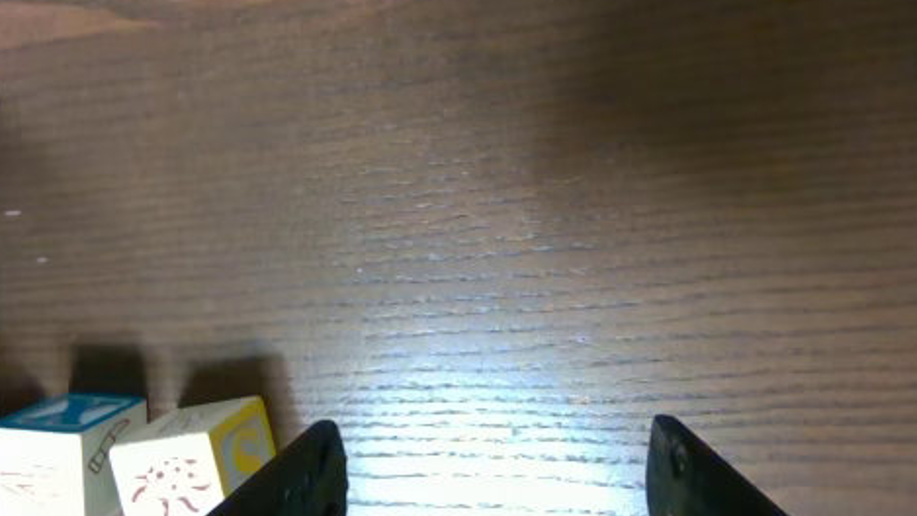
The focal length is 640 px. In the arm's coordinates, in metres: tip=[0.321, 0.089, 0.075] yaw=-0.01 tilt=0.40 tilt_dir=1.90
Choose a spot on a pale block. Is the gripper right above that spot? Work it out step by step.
Pale block: pixel (53, 489)
Where the gripper would land: (528, 348)
Offset right in the image ≈ -0.130 m
Offset up in the image ≈ -0.039 m
Image right, in the arm's axes = (cos(yaw), sin(yaw)) = (cos(-0.01), sin(-0.01)) = (1.000, -0.010)
Image up, in the arm's axes = (-sin(yaw), cos(yaw)) = (0.010, 1.000)
Move = offset right × image right + offset up × image up = -0.130 × (1.000, -0.010) + (-0.039) × (0.010, 1.000) = (-0.130, -0.038) m
Target = tip + move = (0.321, 0.089) + (-0.130, -0.038) = (0.191, 0.051) m
Length of the move = √((-0.130)² + (-0.038)²) = 0.135 m
Lined up (within 0.02 m)? 0.135 ≥ 0.02, so no
